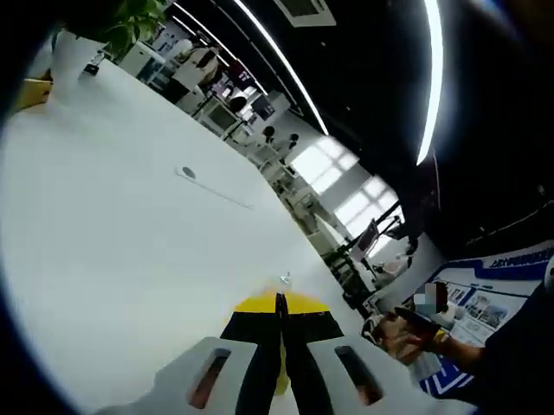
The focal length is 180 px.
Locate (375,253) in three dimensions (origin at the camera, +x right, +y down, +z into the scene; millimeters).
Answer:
(2360, 1149, 4017)

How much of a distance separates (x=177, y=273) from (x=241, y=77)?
3.381 meters

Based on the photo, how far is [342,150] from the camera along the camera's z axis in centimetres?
527.3

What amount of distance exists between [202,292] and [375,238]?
45.08 inches

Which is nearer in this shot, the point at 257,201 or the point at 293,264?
the point at 293,264

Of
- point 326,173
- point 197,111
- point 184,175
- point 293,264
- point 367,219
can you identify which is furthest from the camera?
point 326,173

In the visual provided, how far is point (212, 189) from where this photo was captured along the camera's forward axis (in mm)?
457

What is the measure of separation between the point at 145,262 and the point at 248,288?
0.595ft

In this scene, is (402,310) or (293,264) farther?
(293,264)

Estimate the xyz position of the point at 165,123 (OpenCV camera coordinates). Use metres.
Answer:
(-0.380, -0.280, 0.474)

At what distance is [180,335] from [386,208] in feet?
16.948

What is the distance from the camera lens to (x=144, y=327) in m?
0.110

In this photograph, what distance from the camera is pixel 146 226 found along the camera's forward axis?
0.202 meters

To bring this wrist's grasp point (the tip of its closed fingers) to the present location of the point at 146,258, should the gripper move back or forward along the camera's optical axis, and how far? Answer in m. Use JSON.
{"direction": "forward", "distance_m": 0.047}

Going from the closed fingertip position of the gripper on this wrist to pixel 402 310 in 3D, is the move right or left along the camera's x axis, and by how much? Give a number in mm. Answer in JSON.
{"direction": "right", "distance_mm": 292}

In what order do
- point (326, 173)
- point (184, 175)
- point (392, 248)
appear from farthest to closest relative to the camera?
1. point (326, 173)
2. point (392, 248)
3. point (184, 175)

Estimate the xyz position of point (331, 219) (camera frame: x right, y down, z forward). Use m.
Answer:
(1.377, 0.314, 4.835)

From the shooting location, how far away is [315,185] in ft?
17.360

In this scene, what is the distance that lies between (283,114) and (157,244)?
7210mm

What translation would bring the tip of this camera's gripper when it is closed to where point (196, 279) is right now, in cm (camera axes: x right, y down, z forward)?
(-11.2, 4.8, 9.3)

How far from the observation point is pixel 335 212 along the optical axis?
15.989 ft

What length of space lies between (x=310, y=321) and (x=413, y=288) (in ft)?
15.912

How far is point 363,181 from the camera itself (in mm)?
4786

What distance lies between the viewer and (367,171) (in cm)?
481.5

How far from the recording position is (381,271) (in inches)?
83.14

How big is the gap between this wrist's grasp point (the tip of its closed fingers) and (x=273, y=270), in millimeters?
311

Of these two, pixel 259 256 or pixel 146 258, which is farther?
pixel 259 256
